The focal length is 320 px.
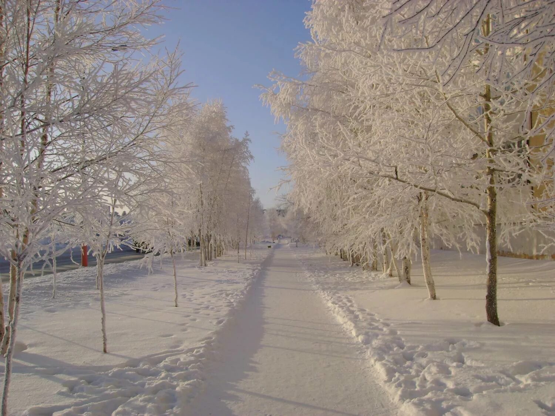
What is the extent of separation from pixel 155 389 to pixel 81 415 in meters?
0.75

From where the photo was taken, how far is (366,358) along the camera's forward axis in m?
4.52

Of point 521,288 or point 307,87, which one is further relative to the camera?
point 307,87

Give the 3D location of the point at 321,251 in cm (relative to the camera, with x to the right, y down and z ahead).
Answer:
(446, 437, 3247)

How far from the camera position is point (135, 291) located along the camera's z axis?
10484mm

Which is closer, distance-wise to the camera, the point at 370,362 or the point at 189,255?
the point at 370,362

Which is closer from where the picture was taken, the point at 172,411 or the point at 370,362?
the point at 172,411

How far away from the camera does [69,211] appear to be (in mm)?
3477

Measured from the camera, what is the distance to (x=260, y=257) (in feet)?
90.7

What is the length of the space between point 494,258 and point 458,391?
8.82 ft

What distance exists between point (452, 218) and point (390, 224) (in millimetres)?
2613

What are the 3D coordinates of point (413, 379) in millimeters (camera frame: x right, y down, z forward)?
(1576, 2000, 3742)

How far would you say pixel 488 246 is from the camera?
5.27 meters

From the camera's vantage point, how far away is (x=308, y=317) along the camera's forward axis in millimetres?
6891

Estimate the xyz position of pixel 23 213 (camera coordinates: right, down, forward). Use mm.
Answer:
(-2161, 47, 2738)

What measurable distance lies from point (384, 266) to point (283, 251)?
31.3m

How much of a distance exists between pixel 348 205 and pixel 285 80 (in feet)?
13.2

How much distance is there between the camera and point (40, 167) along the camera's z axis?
10.3 ft

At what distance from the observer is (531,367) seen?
3648mm

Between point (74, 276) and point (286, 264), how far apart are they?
11.6m

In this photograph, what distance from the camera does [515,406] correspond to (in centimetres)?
294

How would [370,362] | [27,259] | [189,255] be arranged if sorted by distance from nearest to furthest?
1. [27,259]
2. [370,362]
3. [189,255]

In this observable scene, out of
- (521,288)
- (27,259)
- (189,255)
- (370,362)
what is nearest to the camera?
(27,259)
